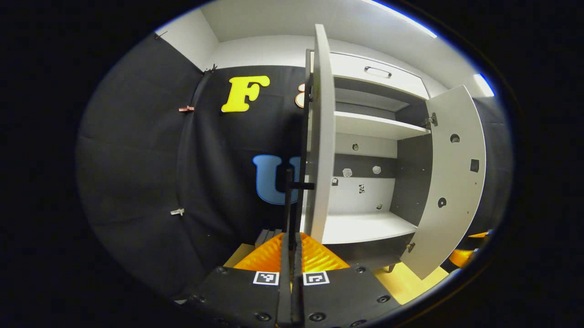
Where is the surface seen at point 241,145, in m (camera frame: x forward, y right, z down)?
(0.752, -0.271, -0.131)

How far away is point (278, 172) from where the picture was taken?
784 mm

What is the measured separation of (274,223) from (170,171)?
0.708 m

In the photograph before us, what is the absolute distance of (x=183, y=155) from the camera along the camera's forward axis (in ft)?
2.156

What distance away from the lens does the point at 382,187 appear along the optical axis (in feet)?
2.165

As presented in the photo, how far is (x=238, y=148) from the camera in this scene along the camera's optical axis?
750mm

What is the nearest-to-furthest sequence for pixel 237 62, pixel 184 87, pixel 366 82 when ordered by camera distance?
pixel 366 82 < pixel 184 87 < pixel 237 62

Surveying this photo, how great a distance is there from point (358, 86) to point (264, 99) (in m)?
0.534

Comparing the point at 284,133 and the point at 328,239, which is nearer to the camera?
the point at 328,239

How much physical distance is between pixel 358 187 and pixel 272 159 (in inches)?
18.87

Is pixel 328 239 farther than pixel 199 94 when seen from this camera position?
No

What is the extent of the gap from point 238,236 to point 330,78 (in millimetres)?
941

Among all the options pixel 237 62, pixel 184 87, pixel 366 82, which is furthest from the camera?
pixel 237 62

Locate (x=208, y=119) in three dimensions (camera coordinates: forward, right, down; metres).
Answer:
(0.700, -0.477, -0.308)

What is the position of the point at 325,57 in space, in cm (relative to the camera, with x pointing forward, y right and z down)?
(13.2, 4.4, -15.6)

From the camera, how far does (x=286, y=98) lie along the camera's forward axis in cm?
77.1

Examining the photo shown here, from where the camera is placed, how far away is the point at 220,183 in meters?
0.716

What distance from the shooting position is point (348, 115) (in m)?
0.400

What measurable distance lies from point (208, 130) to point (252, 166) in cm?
35.2

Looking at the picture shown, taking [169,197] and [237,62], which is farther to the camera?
[237,62]

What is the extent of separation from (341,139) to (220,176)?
2.161 feet

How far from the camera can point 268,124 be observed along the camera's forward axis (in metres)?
0.766

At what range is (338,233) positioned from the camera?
1.551ft
